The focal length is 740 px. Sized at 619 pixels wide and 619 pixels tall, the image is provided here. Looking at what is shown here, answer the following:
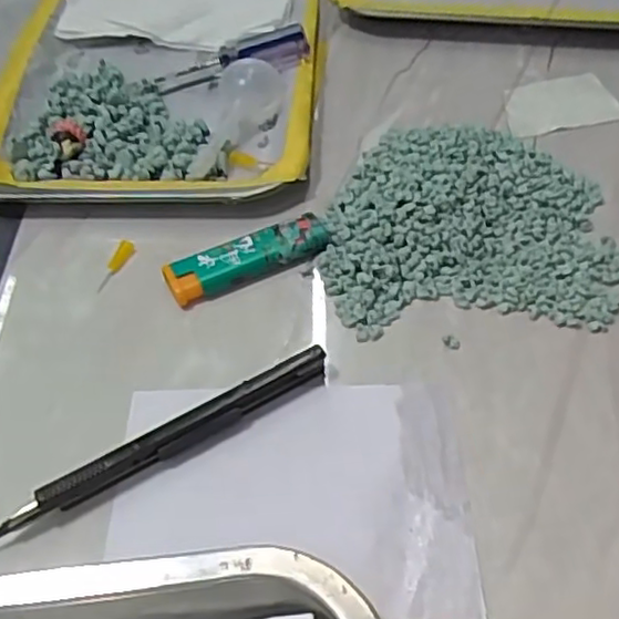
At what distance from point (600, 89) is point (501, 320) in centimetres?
20.0

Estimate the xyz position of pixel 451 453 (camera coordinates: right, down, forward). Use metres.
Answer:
(0.055, 0.056, 0.292)

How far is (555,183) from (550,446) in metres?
0.15

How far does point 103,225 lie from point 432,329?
7.20 inches

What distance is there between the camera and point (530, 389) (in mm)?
307

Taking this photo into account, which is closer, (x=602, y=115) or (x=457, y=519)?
(x=457, y=519)

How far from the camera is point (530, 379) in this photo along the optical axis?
310 mm

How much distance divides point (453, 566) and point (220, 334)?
0.14 meters

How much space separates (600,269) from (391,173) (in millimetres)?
110

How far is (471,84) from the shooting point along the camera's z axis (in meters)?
0.47

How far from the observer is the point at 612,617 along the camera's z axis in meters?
0.25

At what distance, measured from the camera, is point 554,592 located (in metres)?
0.26

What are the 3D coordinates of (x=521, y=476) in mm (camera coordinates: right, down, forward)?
(80, 64, 285)

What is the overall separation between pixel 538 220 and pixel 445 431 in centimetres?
13.0

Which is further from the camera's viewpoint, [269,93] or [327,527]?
[269,93]

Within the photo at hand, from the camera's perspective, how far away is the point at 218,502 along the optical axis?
0.928 feet

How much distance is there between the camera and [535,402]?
0.30 meters

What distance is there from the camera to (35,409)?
31.1 cm

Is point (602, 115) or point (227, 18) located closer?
point (602, 115)

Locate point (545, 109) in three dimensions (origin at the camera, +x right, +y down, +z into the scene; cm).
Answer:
(13.9, -11.8, 43.8)

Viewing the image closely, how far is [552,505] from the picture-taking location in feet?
0.91

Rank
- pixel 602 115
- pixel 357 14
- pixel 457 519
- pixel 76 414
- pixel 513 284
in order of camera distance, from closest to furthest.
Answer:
pixel 457 519 < pixel 76 414 < pixel 513 284 < pixel 602 115 < pixel 357 14

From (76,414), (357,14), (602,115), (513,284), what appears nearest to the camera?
(76,414)
